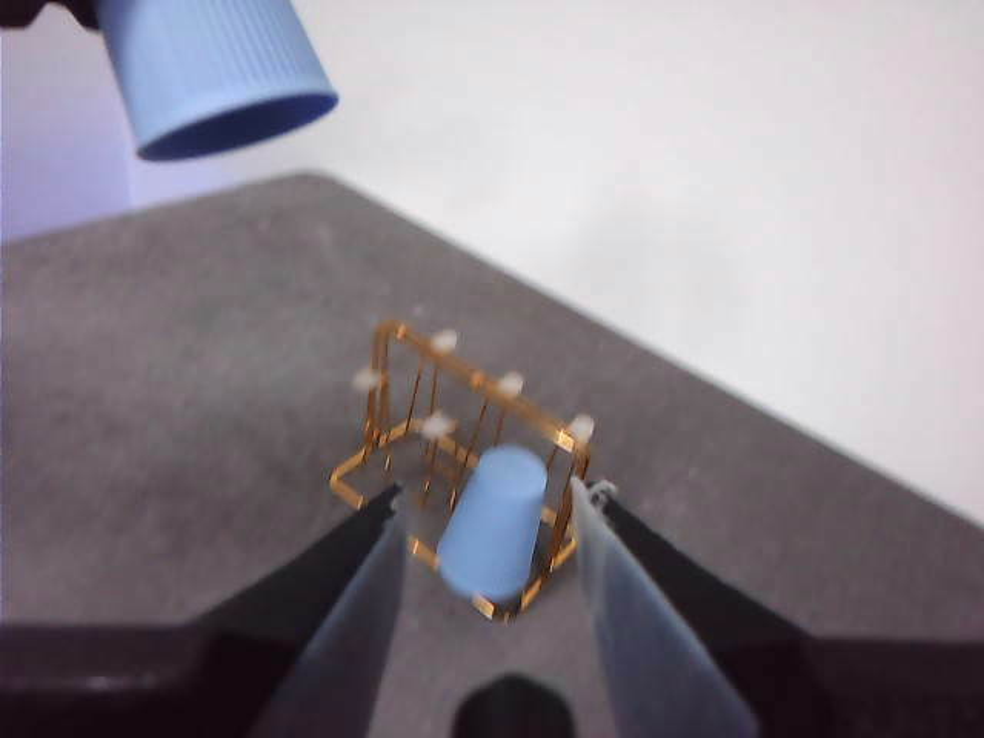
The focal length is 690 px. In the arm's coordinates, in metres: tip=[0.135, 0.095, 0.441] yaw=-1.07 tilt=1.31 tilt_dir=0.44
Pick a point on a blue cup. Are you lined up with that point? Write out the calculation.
Blue cup: at (217, 76)
Where the gripper would land if lowered vertically: below the picture
Gap right in the picture: about -0.105 m
Gap up in the picture: about 0.164 m
Picture right, in the arm's axes = (cos(yaw), sin(yaw)) = (cos(-1.07), sin(-1.07)) = (0.480, -0.877)
Picture up, in the arm's axes = (-sin(yaw), cos(yaw)) = (0.877, 0.480)
Move = gap right * picture right + gap up * picture up = -0.105 * (0.480, -0.877) + 0.164 * (0.877, 0.480) = (0.093, 0.171) m
Target = tip + move = (0.135, 0.095) + (0.093, 0.171) = (0.228, 0.266) m
Length of the move = sqrt(0.093^2 + 0.171^2) = 0.195 m
Lined up (within 0.02 m)? 0.195 >= 0.02, so no
